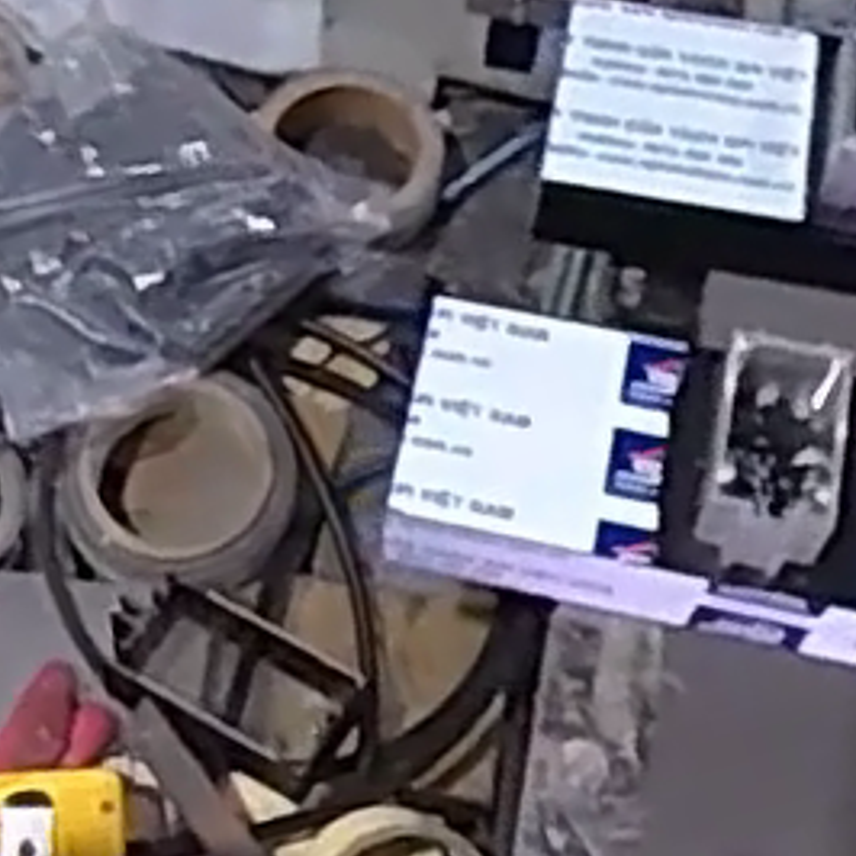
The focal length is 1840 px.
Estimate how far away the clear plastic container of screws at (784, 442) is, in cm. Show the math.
Endpoints: (797, 340), (755, 582)
Actual size: about 9.3 cm
Size in pixels = sqrt((797 - 755)^2 + (582 - 340)^2) = 246 px
Distance from the camera = focal length * actual size / size in pixels = 1840 * 9.3 / 246 = 69.6 cm
